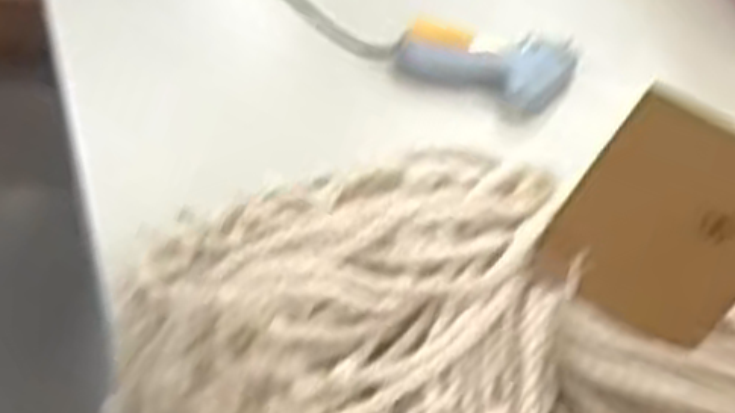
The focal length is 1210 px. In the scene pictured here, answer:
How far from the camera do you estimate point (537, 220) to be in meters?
0.55

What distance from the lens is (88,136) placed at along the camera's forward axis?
5.674 ft

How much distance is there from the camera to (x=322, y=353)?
1.701 feet

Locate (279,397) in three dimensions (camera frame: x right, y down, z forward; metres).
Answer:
(-0.037, 0.080, 0.511)

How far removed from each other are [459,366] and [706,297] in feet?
0.39

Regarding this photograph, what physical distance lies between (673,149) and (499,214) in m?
0.08

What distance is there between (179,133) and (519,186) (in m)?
1.28

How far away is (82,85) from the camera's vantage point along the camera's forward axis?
5.518ft

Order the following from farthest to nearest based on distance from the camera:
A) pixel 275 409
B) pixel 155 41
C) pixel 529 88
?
pixel 155 41, pixel 529 88, pixel 275 409

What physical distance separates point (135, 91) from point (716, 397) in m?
1.28

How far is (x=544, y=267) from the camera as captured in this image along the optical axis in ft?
1.82

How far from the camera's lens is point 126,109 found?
5.613 ft

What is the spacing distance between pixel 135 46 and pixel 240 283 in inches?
49.01

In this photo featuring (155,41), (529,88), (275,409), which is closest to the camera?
(275,409)

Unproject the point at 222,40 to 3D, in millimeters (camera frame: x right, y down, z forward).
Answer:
(-214, -245, 1770)

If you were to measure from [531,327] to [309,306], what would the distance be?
0.321 ft

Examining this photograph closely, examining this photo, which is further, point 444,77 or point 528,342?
point 444,77

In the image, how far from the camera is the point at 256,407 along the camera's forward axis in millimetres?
518

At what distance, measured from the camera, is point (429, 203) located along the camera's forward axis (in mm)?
540

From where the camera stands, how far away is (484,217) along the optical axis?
0.55m

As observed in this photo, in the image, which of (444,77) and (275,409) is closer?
(275,409)

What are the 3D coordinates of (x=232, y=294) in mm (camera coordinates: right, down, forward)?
(-57, 37, 507)
